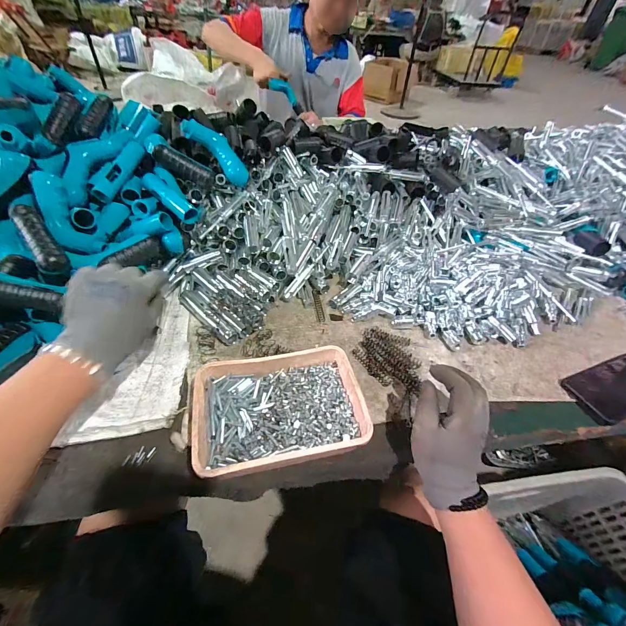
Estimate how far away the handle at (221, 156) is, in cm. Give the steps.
Endpoints: (184, 119), (247, 182)
Physical size ≈ 16.7 cm
Apparent size = √((247 - 184)² + (182 - 119)²) = 89 px
Focal length ≈ 310 px
Distance = focal length · physical size / apparent size = 310 · 16.7 / 89 = 58.2 cm
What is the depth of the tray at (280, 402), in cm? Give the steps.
Endpoints: (189, 428), (366, 402)
Physical size ≈ 22.4 cm
Apparent size = √((366 - 189)² + (428 - 402)²) = 179 px
Distance = focal length · physical size / apparent size = 310 · 22.4 / 179 = 38.8 cm
